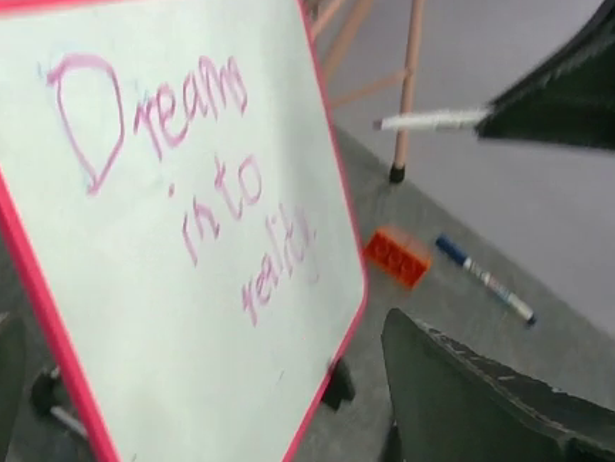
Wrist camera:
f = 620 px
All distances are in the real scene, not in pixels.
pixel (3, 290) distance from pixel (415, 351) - 34.1 cm
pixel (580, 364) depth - 70.6 cm
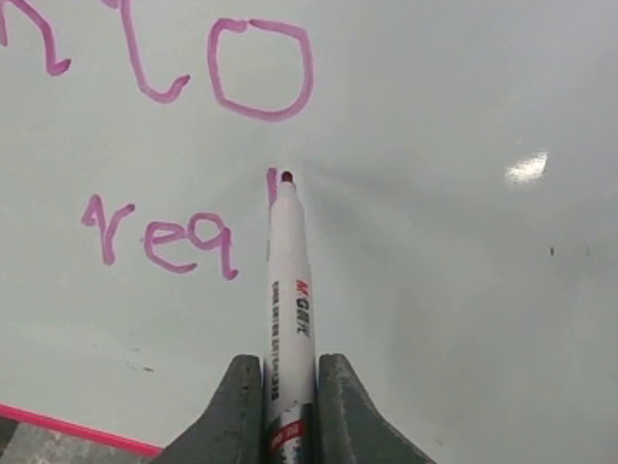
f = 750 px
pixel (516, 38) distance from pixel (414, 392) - 11.5 cm
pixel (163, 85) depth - 19.5 cm
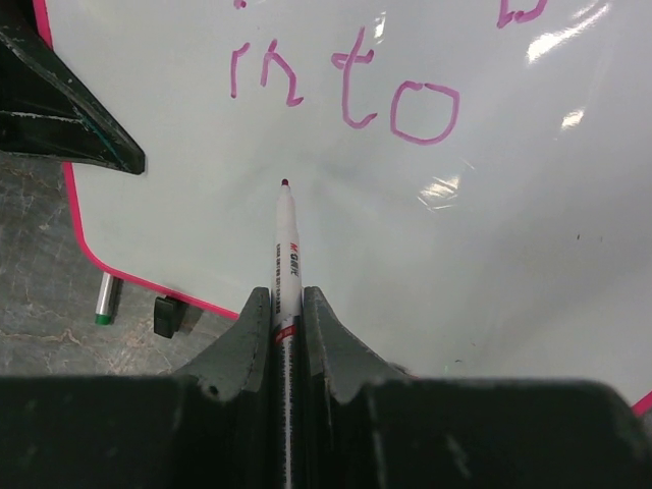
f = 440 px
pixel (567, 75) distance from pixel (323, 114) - 9.4 cm
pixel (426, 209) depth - 21.0 cm
